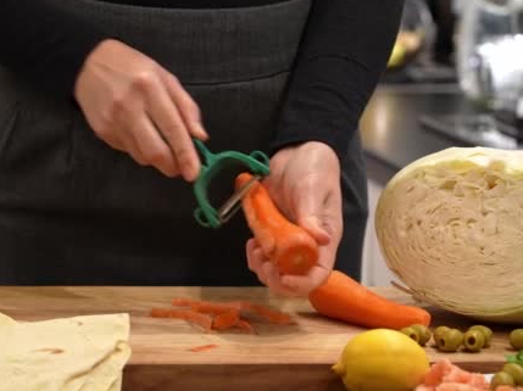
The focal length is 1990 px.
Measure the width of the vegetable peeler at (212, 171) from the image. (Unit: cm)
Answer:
7.5
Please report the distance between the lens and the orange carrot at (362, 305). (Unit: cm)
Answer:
219.8
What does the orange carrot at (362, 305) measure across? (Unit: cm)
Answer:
4.2
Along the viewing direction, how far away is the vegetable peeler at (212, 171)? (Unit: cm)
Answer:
215.1
